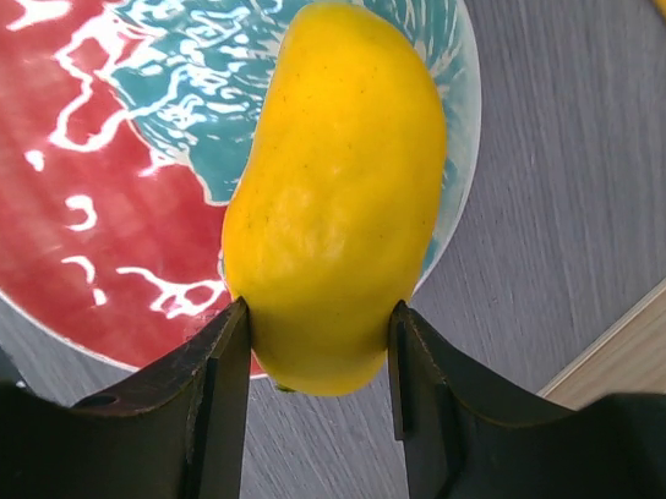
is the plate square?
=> No, it's round.
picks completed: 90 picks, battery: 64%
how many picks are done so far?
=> 90 picks
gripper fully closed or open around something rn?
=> Open, around the yellow fruit.
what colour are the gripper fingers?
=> The gripper fingers are black.
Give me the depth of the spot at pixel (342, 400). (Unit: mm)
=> It's roughly 268mm from the lens.
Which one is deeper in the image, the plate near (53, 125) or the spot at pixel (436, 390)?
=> My answer is the plate near (53, 125).
